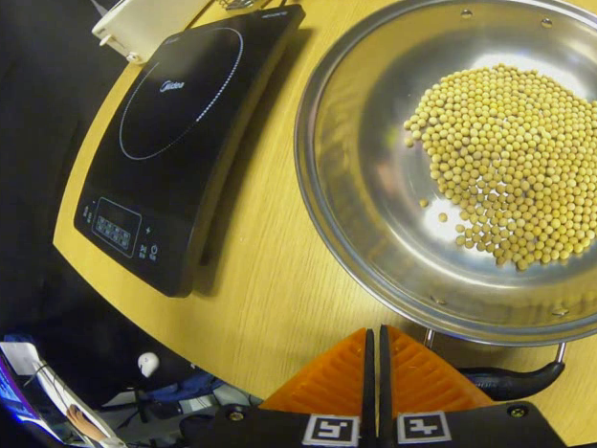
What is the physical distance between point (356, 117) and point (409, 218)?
0.301ft

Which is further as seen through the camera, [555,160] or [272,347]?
[272,347]

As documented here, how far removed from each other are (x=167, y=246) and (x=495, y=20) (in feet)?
1.13

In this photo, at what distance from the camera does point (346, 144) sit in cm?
20.2

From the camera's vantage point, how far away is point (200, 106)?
0.26 metres

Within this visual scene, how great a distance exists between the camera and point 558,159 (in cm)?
15.5

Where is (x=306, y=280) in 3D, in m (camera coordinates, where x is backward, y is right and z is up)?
(-0.237, 0.005, -0.051)

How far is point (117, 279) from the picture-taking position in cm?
34.8

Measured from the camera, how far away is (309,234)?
24.4 cm

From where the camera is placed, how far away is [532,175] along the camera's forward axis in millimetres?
164

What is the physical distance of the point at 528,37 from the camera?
0.499 ft

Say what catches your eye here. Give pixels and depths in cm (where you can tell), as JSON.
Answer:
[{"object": "white toaster", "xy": [143, 20]}, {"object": "steel pot", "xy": [368, 168], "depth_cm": 20.3}, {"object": "wooden table", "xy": [273, 293], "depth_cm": 24.8}, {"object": "induction cooktop", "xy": [177, 140], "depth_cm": 26.3}]

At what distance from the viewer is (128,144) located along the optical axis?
0.988ft

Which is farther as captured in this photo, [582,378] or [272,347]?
[272,347]

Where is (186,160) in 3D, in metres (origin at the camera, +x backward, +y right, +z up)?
(-0.251, -0.101, 0.060)

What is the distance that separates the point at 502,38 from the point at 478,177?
146mm

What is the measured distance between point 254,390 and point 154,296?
0.16 meters

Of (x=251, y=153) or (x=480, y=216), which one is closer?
(x=480, y=216)
